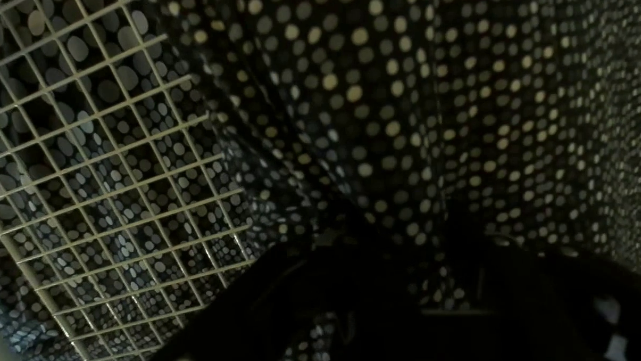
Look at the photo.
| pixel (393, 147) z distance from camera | 11.4 cm |
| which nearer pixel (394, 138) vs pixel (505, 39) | Pixel (394, 138) |
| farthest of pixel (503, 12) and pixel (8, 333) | Pixel (8, 333) |
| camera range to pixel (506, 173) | 15.8 cm |
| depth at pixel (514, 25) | 13.9 cm |
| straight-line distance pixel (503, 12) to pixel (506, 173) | 6.1 cm |
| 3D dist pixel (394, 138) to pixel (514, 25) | 7.0 cm |
